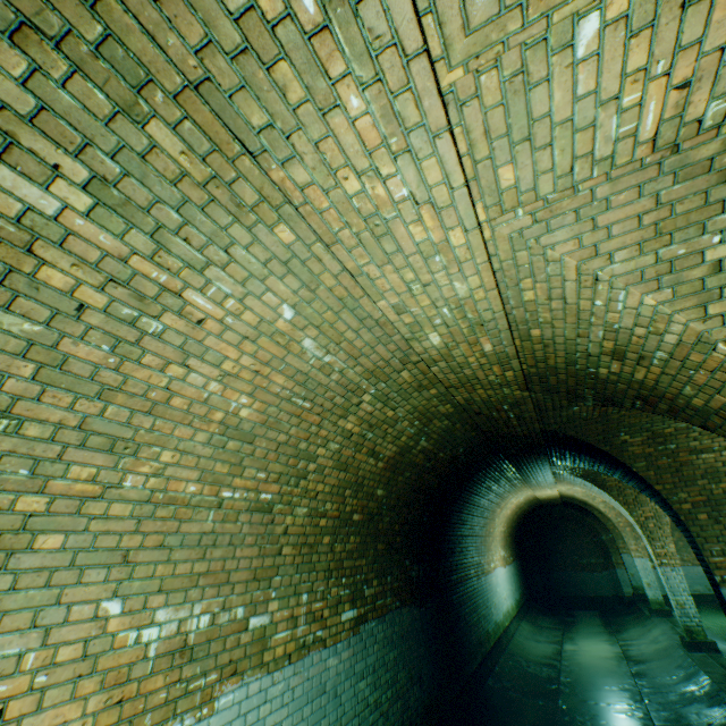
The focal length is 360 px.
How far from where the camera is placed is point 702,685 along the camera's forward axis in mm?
7219

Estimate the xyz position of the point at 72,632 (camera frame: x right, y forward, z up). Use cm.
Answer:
(-163, 204, -151)

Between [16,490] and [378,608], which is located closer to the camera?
[16,490]

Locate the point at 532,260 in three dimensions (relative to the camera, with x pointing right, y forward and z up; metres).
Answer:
(1.12, 2.40, 0.68)

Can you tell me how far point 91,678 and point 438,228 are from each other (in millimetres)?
3234

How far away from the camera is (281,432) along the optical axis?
10.7 ft

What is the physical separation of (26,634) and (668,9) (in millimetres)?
3970

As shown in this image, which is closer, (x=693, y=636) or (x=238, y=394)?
(x=238, y=394)

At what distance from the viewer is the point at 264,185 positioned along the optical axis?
1.83 m

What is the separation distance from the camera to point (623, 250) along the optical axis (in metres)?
2.23

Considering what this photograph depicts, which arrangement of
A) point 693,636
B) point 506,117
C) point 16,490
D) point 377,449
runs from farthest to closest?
point 693,636 → point 377,449 → point 16,490 → point 506,117

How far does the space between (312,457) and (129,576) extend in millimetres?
1757

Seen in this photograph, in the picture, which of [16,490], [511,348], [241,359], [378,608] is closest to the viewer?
[16,490]

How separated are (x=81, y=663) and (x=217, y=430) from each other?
1457 mm

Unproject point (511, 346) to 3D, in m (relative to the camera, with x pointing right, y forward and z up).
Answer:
(1.35, 3.32, 0.15)

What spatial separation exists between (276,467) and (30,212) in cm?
251

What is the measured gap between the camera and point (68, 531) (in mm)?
2061

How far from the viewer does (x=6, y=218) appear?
1490mm

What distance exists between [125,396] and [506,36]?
100 inches

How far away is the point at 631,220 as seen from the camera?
6.93ft

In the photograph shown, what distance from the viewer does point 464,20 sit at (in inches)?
51.3

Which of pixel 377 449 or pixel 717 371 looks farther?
pixel 377 449

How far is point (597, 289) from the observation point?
8.20 ft
